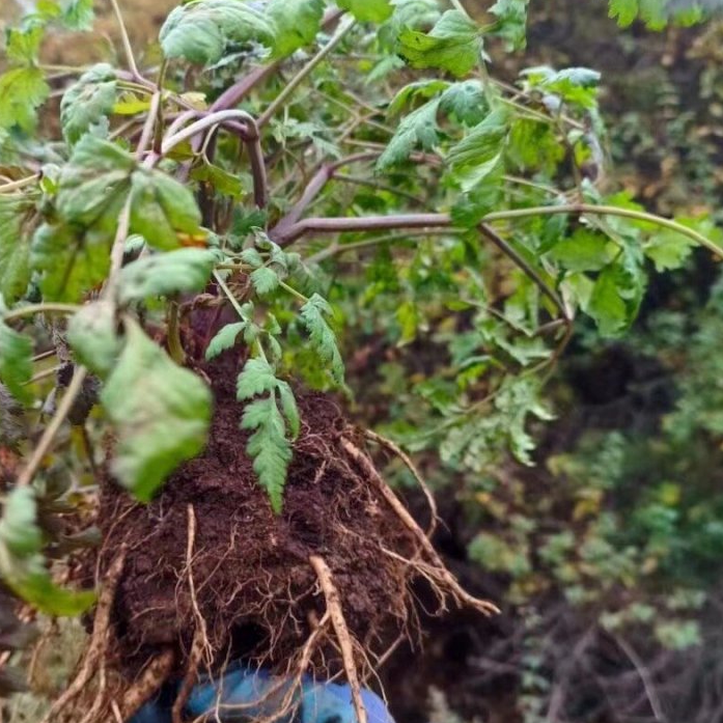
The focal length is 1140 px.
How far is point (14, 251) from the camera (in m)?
0.399
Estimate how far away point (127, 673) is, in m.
0.531
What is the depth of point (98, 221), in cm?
35.6
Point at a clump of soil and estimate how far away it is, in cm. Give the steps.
Position in the image: (262, 548)
Edges: (99, 568), (419, 529)
Size in the image = √((419 - 99)² + (568 - 529)²) = 322 px
True size ≈ 14.5 cm
Distance from the camera = focal length × true size / size in the image = 1140 × 14.5 / 322 = 51.3 cm
